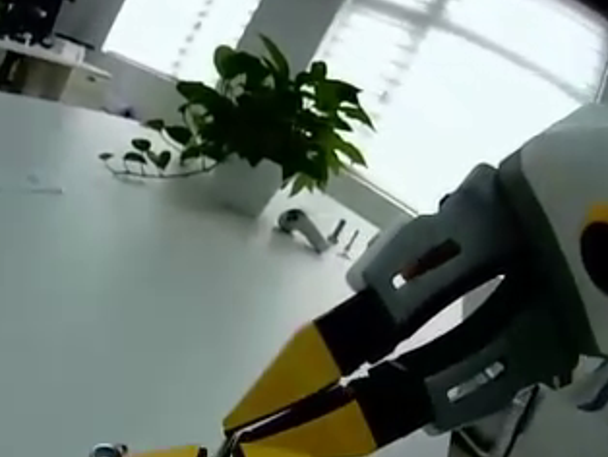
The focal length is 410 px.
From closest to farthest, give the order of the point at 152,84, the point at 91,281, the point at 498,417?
the point at 91,281, the point at 498,417, the point at 152,84

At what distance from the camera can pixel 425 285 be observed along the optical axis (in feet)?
0.432

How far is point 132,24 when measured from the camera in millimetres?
3426

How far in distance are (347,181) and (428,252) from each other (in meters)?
2.390

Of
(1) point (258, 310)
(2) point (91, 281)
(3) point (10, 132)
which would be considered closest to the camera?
(2) point (91, 281)

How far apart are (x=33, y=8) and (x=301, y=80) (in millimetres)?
3260

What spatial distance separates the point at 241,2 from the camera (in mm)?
2947

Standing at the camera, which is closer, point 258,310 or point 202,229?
point 258,310

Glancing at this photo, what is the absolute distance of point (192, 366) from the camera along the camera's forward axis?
12.34 inches

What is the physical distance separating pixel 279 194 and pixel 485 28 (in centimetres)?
193.2

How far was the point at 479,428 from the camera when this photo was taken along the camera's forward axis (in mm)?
1227

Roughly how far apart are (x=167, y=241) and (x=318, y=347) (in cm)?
43.3

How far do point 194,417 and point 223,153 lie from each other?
549 mm

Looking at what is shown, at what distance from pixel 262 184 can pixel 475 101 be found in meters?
1.955

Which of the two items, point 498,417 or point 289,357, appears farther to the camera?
point 498,417

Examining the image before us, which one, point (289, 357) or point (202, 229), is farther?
point (202, 229)

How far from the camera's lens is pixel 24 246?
318 millimetres

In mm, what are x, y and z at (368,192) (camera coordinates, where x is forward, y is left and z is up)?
(2437, -393, 215)

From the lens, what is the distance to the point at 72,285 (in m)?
0.316

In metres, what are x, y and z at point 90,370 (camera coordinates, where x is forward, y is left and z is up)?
(0.241, 0.145, -0.098)

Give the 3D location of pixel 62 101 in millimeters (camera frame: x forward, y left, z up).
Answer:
(2633, 1777, 1028)

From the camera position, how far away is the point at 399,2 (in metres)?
2.418

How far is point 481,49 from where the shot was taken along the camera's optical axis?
7.272 feet
